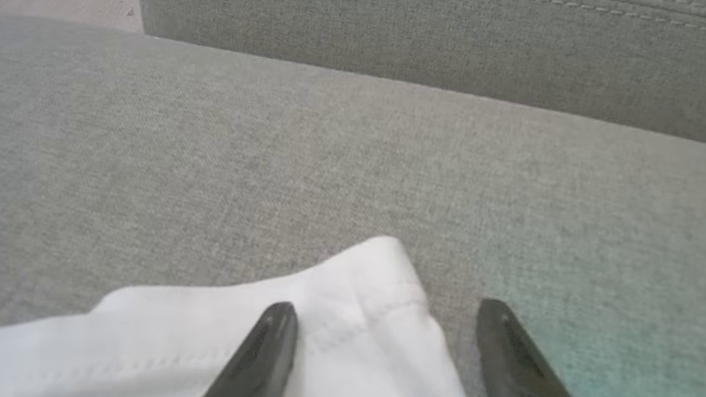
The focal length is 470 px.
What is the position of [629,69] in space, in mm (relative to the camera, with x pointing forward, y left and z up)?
(226, -130, 60)

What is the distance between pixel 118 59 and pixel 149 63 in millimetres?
12

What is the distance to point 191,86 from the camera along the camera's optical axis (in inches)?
6.37

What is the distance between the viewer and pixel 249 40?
0.284 meters

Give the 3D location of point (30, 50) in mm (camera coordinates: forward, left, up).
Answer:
(181, 113, 51)

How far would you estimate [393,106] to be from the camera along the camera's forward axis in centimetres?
15.2

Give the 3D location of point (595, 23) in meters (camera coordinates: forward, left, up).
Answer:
(0.224, -0.111, 0.079)

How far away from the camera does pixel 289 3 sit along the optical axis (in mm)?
266

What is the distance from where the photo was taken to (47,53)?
179 millimetres

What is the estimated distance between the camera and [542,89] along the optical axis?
243mm

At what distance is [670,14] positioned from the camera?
213 mm

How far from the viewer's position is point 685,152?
133 millimetres

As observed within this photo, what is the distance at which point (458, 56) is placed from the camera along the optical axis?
249mm
